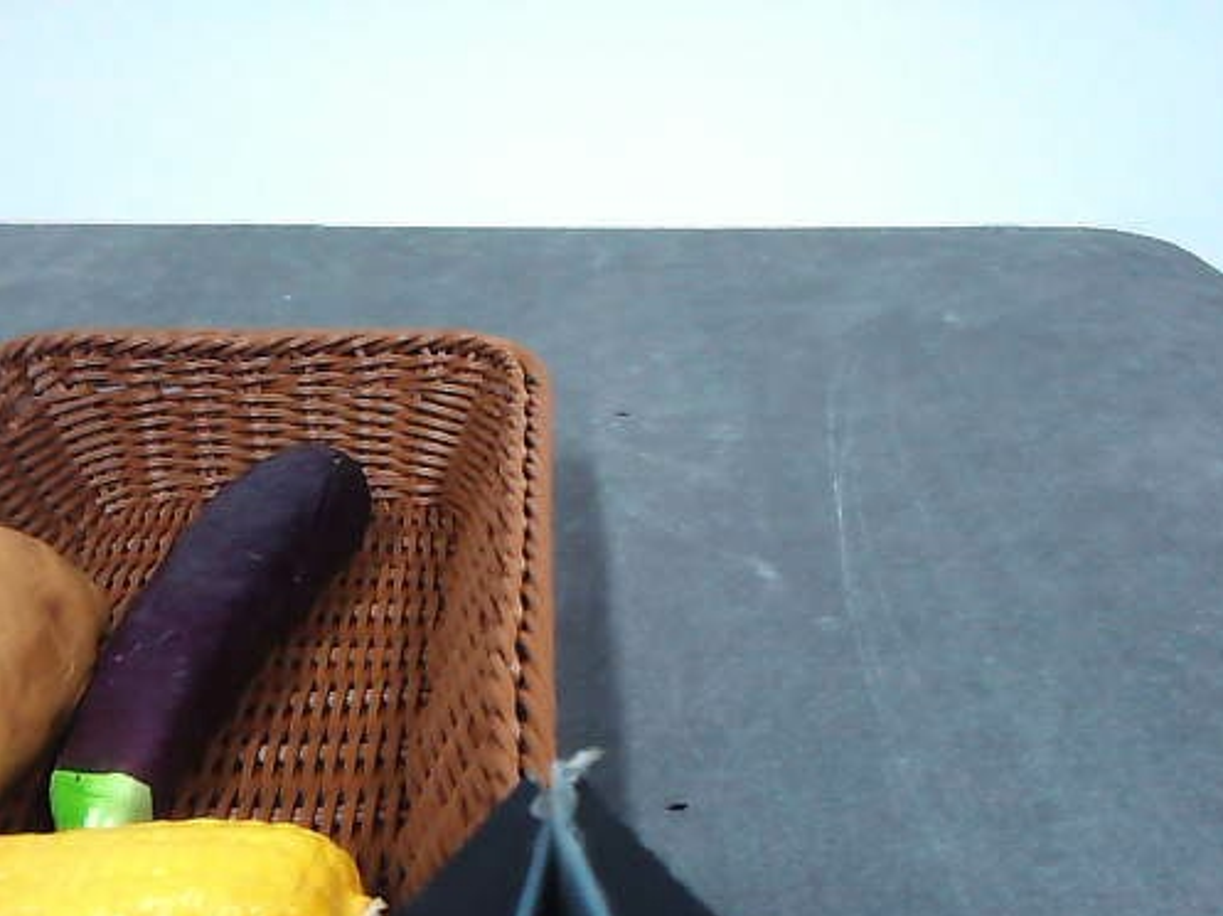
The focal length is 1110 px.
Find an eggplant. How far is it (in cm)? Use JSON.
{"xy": [242, 577], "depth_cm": 30.7}
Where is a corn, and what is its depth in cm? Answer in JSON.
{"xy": [166, 912], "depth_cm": 19.9}
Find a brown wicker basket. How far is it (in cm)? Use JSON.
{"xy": [394, 720], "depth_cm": 31.1}
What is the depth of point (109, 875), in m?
0.206
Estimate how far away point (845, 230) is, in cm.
72.3
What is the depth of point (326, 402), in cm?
39.2
